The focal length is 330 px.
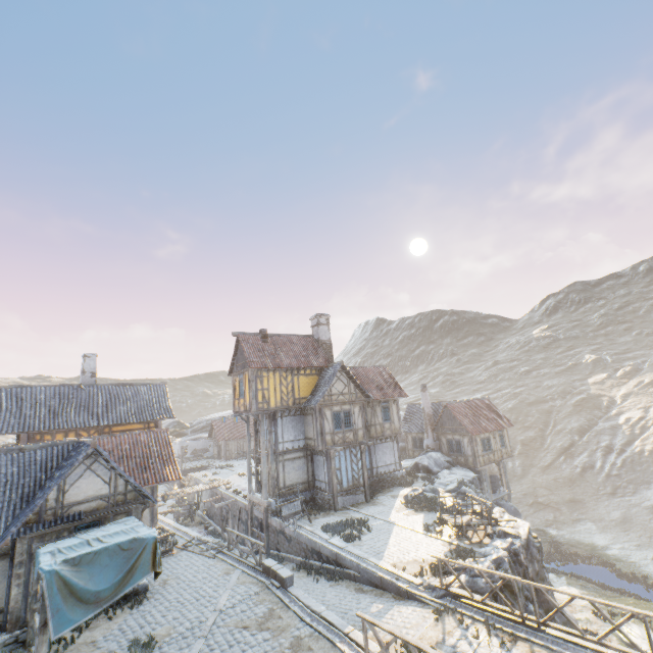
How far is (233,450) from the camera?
163 ft

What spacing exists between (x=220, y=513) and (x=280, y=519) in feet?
37.8

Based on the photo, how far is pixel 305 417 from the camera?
24812mm

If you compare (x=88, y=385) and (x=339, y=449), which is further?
(x=88, y=385)

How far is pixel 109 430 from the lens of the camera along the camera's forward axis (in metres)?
23.1

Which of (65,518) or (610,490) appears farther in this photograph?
(610,490)

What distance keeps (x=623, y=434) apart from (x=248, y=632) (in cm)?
5793

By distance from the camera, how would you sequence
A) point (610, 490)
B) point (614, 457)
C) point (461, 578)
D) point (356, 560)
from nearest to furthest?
point (461, 578), point (356, 560), point (610, 490), point (614, 457)

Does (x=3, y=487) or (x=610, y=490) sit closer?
(x=3, y=487)

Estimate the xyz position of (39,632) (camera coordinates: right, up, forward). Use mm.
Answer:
(-8323, -8855, 9461)

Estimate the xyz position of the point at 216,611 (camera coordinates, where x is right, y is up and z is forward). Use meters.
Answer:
(-4.04, -10.51, 12.03)

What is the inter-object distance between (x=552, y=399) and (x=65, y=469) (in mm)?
75209

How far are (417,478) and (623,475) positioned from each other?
31756 millimetres

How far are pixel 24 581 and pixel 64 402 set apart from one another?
13.6 metres

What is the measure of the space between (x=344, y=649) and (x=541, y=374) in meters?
84.3

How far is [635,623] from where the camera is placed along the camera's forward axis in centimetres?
2008

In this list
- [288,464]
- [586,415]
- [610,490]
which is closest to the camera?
[288,464]

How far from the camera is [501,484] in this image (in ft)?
108

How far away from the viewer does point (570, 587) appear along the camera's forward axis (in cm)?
2583

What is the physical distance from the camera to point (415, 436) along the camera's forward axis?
3688cm

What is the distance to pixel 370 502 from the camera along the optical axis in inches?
908

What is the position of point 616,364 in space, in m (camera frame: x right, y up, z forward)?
(61.07, -8.05, 68.69)

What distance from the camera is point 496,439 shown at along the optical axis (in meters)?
32.7
